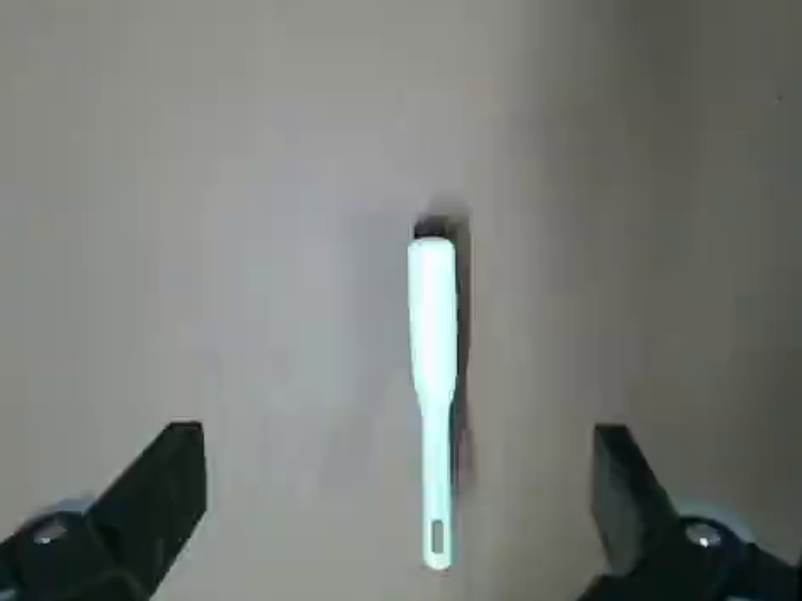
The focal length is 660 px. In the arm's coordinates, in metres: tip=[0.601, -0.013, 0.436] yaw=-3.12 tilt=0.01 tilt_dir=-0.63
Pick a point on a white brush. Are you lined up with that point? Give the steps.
White brush: at (432, 284)
Going straight down, the gripper lands at: (441, 220)
Error right in the picture ≈ -0.006 m
Error up in the picture ≈ -0.048 m
Picture right, in the arm's axes = (cos(yaw), sin(yaw)) = (cos(-3.12), sin(-3.12)) = (-1.000, -0.022)
Picture up, in the arm's axes = (-sin(yaw), cos(yaw)) = (0.022, -1.000)
Move = error right × picture right + error up × picture up = -0.006 × (-1.000, -0.022) + (-0.048) × (0.022, -1.000) = (0.005, 0.048) m
Goal = tip + move = (0.601, -0.013) + (0.005, 0.048) = (0.606, 0.035) m
Length of the move = √(0.005² + 0.048²) = 0.048 m
Lined up (within 0.02 m)? 0.048 ≥ 0.02, so no
